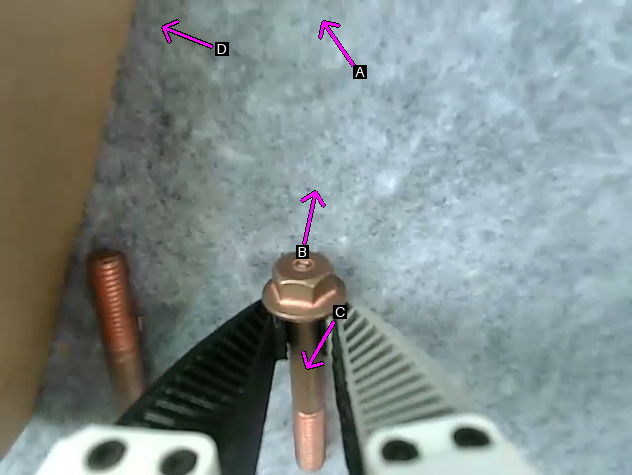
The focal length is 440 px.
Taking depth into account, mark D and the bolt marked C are 8.8 centimeters apart.
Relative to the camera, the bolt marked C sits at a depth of 11.8 centimeters.
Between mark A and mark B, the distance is 3.8 centimeters.
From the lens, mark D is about 9.7 centimeters away.
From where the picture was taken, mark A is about 9.5 centimeters away.
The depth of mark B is 11.0 centimeters.
